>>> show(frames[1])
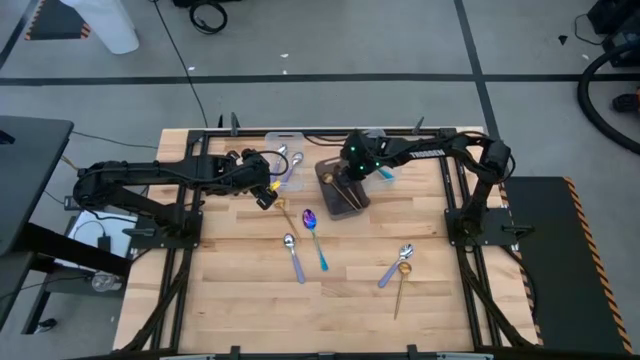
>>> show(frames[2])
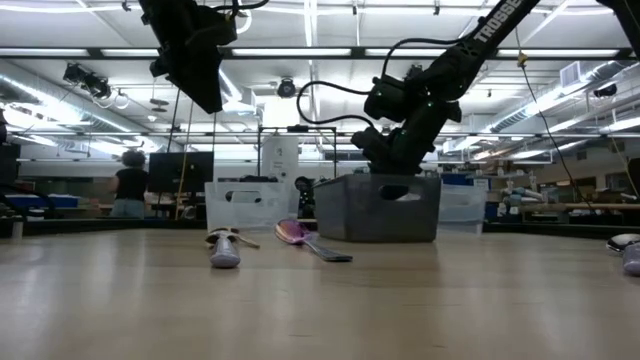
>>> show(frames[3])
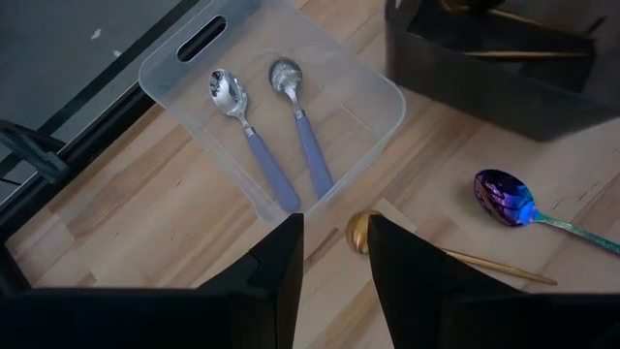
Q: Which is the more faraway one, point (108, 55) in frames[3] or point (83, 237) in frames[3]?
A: Point (108, 55) in frames[3]
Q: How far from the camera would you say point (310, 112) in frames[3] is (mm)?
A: 323 millimeters
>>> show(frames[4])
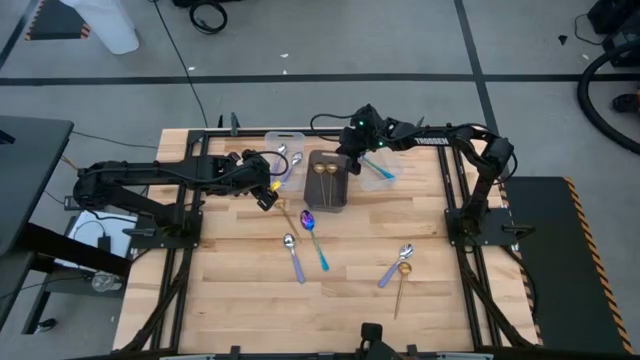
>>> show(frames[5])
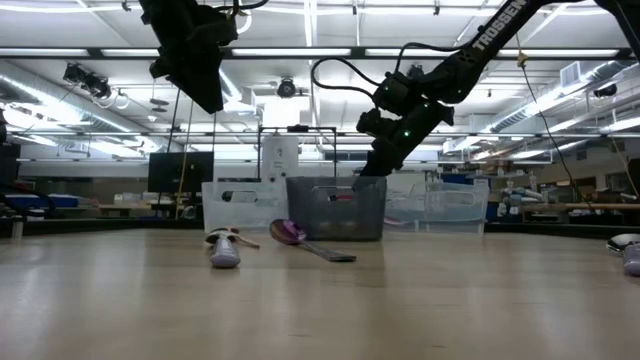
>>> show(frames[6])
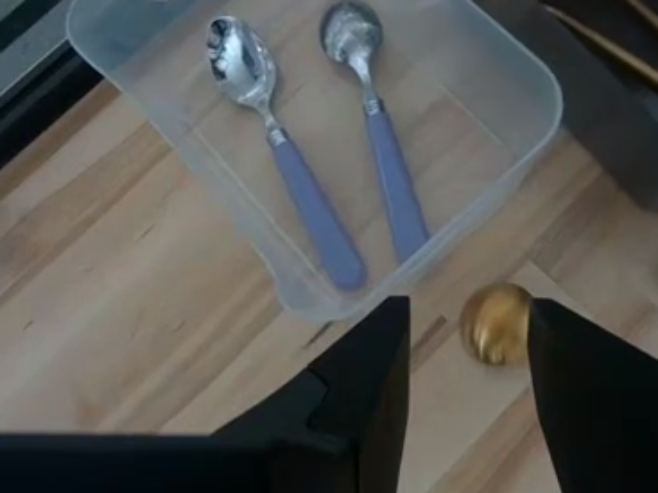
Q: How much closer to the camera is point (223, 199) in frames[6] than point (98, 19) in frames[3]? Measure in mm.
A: 1173 millimeters
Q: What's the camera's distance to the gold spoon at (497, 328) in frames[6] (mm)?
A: 273 millimeters
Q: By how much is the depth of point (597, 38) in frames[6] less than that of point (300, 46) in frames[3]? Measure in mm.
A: 49 millimeters
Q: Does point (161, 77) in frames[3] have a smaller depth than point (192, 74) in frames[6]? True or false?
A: True
